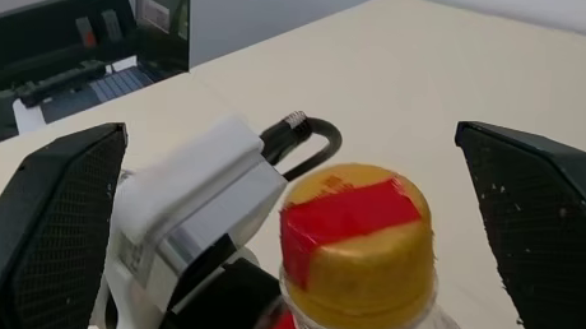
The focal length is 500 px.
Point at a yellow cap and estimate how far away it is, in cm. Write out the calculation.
Pixel: (357, 225)
Edge pixels: (283, 251), (432, 244)
Apparent size = √((432 - 283)² + (251 - 244)²) = 149 px
Physical size ≈ 2.7 cm
Depth = focal length · physical size / apparent size = 500 · 2.7 / 149 = 9.1 cm
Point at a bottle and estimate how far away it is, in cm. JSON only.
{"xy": [357, 327], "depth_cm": 9.0}
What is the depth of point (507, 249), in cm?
8.4
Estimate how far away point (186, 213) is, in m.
0.129
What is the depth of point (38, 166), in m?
0.075
